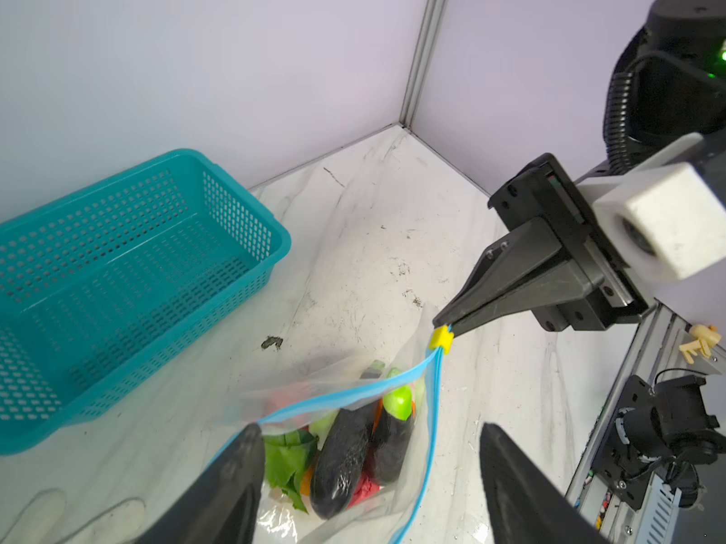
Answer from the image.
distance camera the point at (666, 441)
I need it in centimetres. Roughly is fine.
Looks like 39 centimetres.

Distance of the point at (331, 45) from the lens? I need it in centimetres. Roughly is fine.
Looks like 57 centimetres.

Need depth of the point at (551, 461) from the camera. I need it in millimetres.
I'd estimate 442 millimetres.

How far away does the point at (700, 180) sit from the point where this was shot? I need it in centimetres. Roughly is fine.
Approximately 9 centimetres.

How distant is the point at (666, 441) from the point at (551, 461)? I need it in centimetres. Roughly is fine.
It's about 14 centimetres.

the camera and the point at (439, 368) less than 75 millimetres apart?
no

